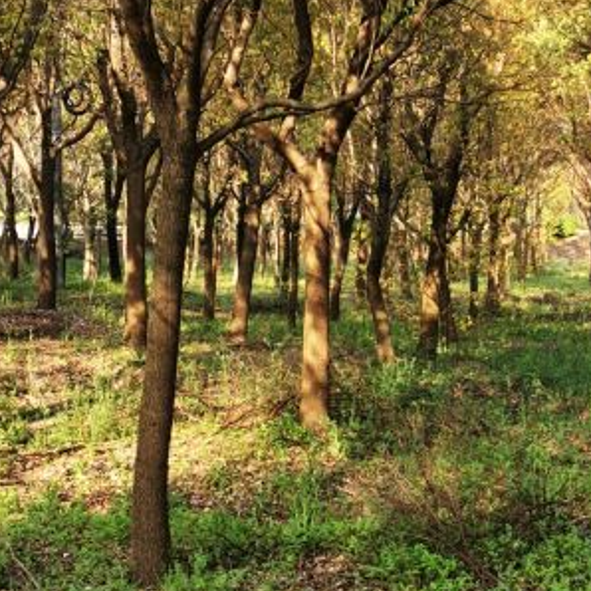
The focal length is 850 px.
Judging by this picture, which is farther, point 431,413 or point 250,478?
point 431,413

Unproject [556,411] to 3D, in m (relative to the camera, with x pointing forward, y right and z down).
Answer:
(12.96, 4.05, 1.80)

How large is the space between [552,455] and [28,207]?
30.3 m

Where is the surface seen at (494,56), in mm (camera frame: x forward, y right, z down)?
(17781, 4236, -5065)

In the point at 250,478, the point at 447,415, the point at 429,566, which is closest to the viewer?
the point at 429,566

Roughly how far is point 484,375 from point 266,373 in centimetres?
419

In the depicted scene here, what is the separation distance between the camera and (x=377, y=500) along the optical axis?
30.2 ft

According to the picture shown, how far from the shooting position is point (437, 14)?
15.6 m

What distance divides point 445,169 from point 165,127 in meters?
11.7

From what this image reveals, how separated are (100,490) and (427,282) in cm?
1011

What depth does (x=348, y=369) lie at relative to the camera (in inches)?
604

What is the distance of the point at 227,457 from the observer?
1113 cm

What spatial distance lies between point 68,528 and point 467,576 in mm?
4090

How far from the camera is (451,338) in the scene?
2049 centimetres

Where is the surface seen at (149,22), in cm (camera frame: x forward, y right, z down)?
(727, -121, -229)

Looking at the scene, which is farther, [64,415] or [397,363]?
[397,363]

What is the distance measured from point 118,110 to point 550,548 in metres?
16.1

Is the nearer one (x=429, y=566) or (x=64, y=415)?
(x=429, y=566)

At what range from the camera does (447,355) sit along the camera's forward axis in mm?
18043

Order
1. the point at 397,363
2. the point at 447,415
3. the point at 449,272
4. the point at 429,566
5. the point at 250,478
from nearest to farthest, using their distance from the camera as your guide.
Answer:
the point at 429,566
the point at 250,478
the point at 447,415
the point at 397,363
the point at 449,272

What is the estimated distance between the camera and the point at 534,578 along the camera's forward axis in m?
7.65

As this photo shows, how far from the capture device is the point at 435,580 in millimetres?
7782

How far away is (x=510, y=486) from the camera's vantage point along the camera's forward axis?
9.32 metres
